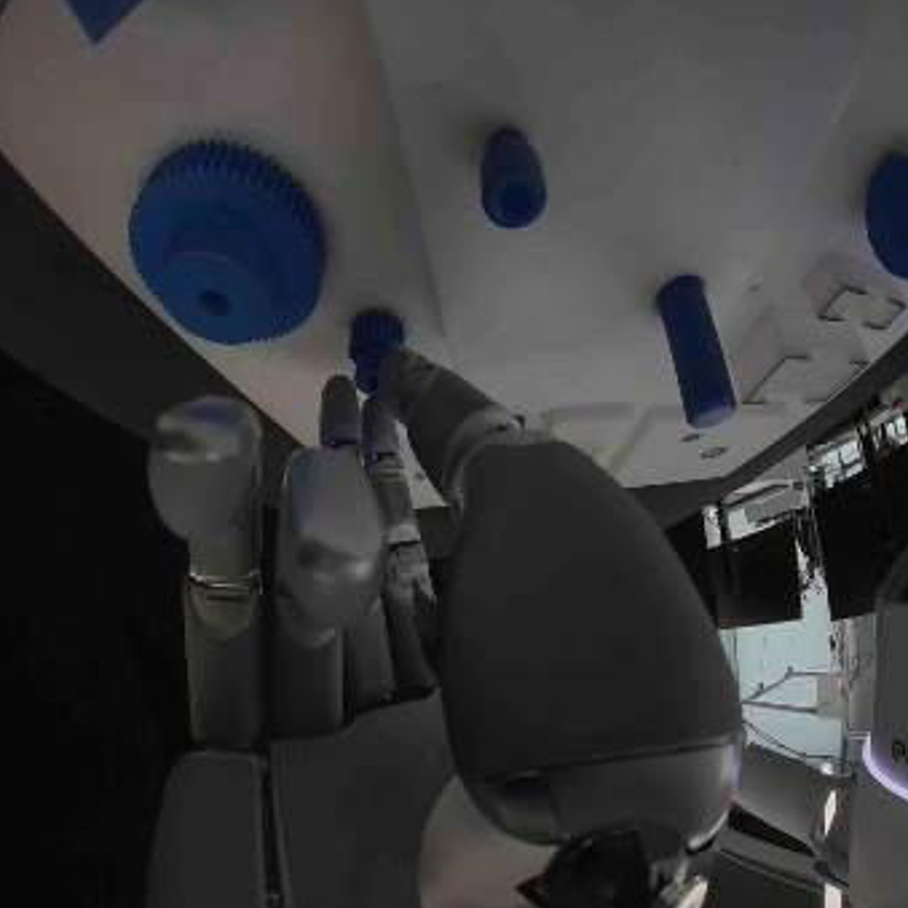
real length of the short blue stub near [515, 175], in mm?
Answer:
~19 mm
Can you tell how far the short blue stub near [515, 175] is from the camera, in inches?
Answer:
~2.2 in
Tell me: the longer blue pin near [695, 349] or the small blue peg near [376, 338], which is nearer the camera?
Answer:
the longer blue pin
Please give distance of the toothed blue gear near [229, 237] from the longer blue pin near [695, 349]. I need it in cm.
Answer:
~12.9 cm
